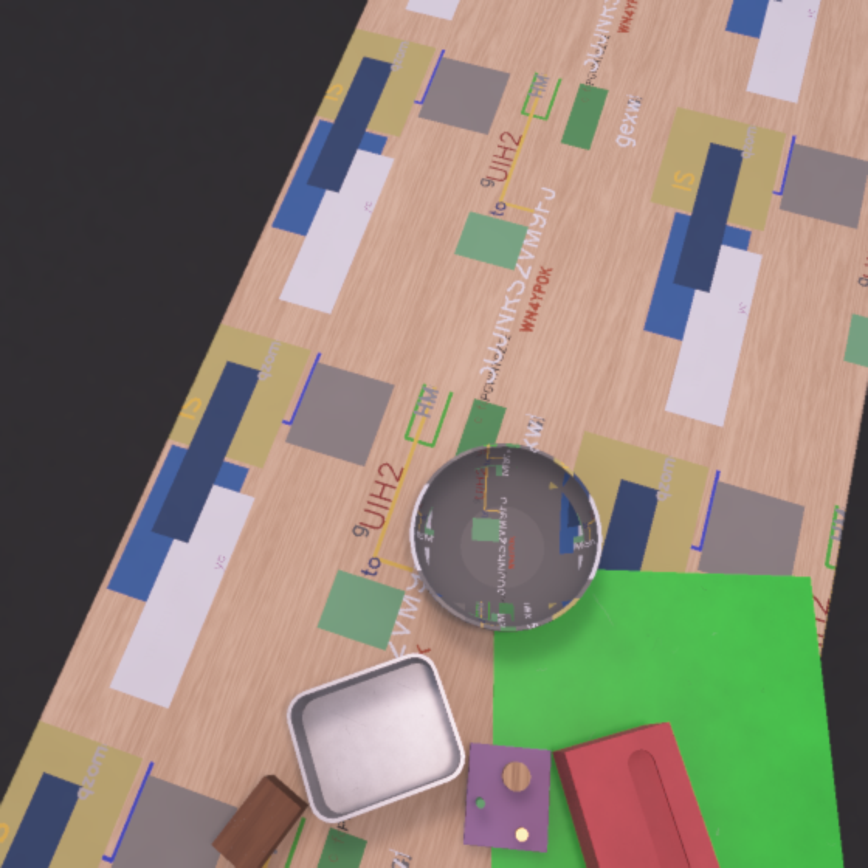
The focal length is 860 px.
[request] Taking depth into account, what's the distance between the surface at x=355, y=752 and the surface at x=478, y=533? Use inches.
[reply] 7.5 inches
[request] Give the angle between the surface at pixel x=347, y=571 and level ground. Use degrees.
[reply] 0 degrees
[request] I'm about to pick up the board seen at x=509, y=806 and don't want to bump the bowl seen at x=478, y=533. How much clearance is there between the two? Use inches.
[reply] 3.2 inches
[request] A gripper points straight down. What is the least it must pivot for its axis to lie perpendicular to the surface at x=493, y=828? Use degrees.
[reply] 0 degrees
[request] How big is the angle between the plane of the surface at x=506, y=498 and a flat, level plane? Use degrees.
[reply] 26 degrees
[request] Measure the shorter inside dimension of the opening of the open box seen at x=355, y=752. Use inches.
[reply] 3.3 inches
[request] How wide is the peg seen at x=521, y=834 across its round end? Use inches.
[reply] 0.3 inches
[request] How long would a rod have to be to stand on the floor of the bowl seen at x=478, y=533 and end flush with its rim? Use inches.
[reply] 1.8 inches
